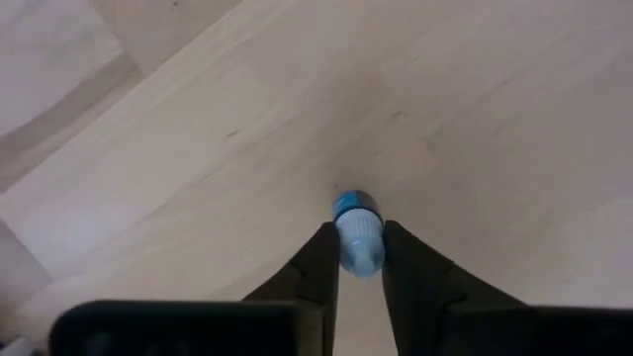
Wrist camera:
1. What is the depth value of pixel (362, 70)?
About 12.1 centimeters.
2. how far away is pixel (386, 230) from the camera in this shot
About 9.6 centimeters.
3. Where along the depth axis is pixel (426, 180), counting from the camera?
About 12.9 centimeters.
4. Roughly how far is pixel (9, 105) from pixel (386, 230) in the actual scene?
About 16.3 centimeters.
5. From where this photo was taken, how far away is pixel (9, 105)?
About 13.4 centimeters.
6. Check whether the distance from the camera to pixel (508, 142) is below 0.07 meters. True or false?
False.
